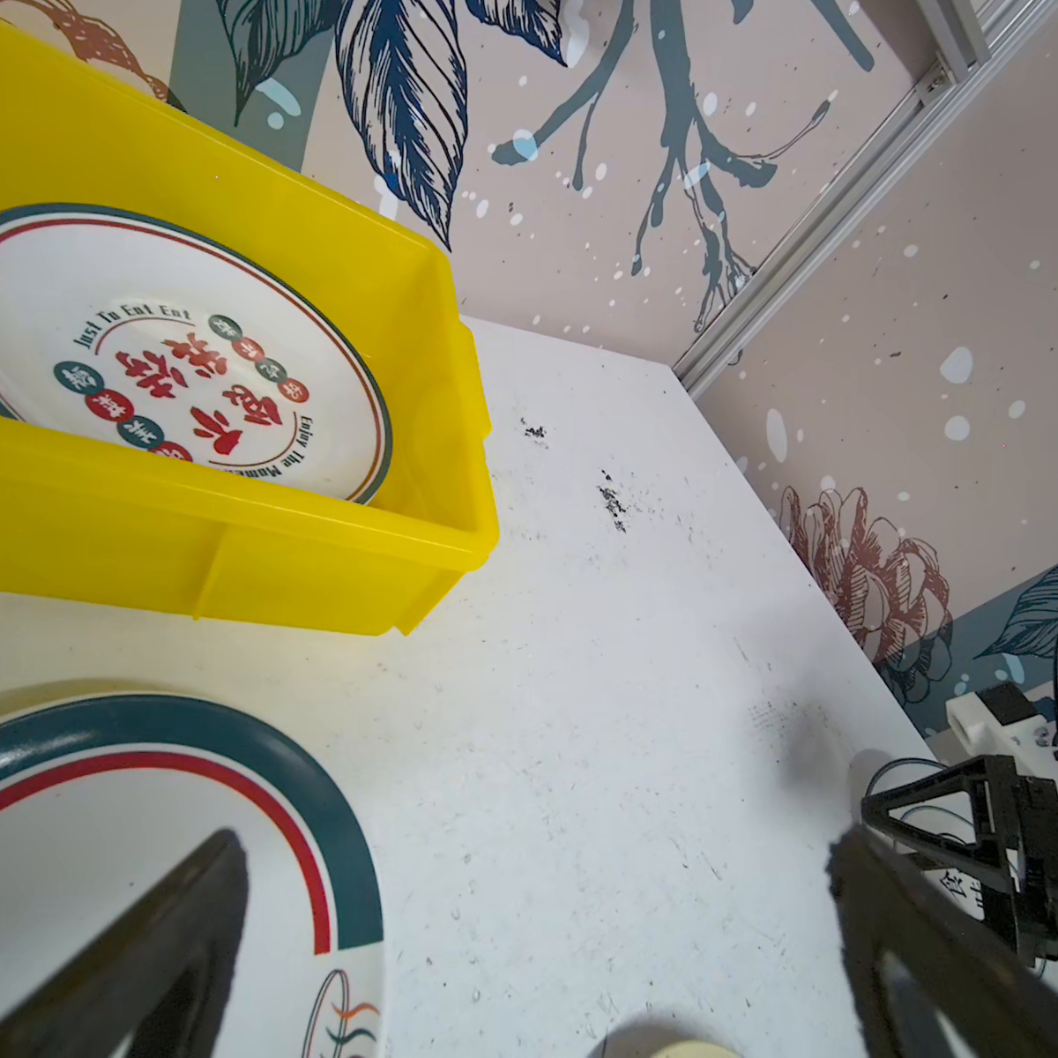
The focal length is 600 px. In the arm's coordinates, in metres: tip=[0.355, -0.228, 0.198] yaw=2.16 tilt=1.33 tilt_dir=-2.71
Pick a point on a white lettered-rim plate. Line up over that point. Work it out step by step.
White lettered-rim plate: at (14, 871)
Going straight down, the gripper lands at: (232, 1046)
Offset right in the image ≈ -0.082 m
Offset up in the image ≈ 0.034 m
Image right, in the arm's axes = (cos(yaw), sin(yaw)) = (cos(2.16), sin(2.16)) = (-0.556, 0.831)
Image up, in the arm's axes = (-sin(yaw), cos(yaw)) = (-0.831, -0.556)
Move = offset right × image right + offset up × image up = -0.082 × (-0.556, 0.831) + 0.034 × (-0.831, -0.556) = (0.017, -0.087) m
Target = tip + move = (0.355, -0.228) + (0.017, -0.087) = (0.372, -0.315) m
Length of the move = √(0.017² + (-0.087)²) = 0.089 m
Already lined up (within 0.02 m)? 0.089 ≥ 0.02, so no
